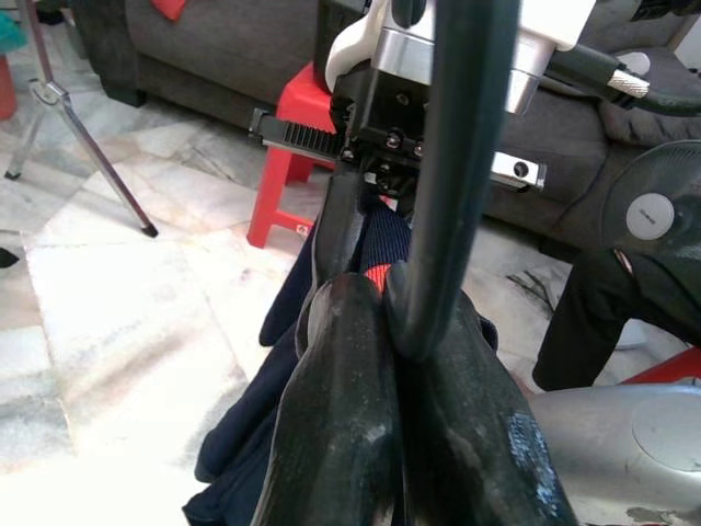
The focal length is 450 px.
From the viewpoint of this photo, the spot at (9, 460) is 709 millimeters away.
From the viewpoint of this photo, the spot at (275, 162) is 1035 millimeters away.
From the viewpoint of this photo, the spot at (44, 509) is 682 millimeters away.
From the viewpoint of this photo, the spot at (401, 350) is 67 millimeters away.
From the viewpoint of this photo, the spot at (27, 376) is 799 millimeters away.
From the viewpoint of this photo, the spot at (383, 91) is 139 millimeters away.
